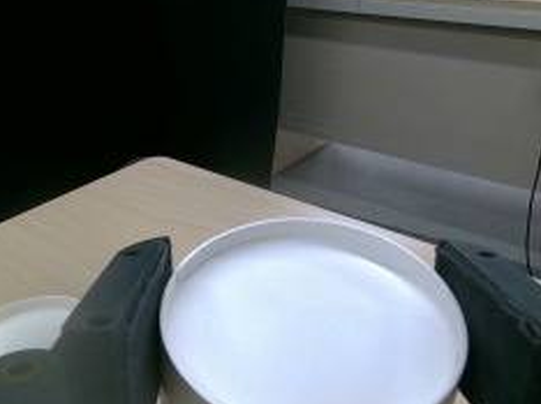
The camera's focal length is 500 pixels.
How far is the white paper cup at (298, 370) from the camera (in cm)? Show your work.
Real size ~ 4.6 cm
Edges: (165, 370), (461, 370)
Apparent size = 461 - 165 = 296 px
Distance from the camera = focal length * real size / apparent size = 500 * 4.6 / 296 = 7.8 cm
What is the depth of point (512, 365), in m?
0.075
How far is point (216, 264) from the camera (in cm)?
9.6
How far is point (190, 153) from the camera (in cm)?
129.1
